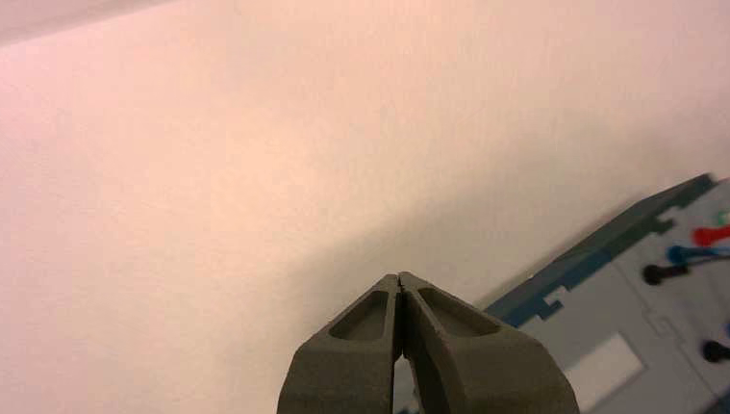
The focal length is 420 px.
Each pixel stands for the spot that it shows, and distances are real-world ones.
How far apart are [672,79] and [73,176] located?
0.557 m

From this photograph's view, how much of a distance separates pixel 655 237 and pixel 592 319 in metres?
0.072

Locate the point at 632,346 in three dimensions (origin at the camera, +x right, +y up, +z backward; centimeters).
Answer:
(17.0, -8.9, -25.8)

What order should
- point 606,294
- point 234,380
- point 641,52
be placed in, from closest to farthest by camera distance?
point 606,294
point 234,380
point 641,52

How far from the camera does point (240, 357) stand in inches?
13.07

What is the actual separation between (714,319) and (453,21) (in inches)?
12.71

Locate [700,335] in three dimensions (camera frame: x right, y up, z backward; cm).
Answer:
(21.6, -8.3, -26.0)

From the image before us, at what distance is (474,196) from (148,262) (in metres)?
0.283

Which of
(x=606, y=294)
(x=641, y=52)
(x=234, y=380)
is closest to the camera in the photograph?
(x=606, y=294)

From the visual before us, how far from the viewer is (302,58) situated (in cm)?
39.3

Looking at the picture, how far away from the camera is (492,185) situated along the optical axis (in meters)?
0.366

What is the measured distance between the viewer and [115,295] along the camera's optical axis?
1.122ft

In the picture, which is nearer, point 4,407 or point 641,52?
point 4,407

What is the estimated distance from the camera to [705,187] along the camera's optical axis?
0.283 meters

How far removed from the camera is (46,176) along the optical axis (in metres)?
0.361

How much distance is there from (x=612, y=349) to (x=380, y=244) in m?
0.182

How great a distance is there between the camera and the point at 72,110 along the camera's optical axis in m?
0.375

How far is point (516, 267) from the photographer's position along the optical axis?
349 millimetres

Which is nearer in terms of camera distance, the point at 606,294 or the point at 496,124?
the point at 606,294

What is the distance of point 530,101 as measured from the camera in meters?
0.386

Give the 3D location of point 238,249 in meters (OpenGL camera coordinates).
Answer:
(-0.107, -0.036, -0.353)

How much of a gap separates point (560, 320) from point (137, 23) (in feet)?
1.443
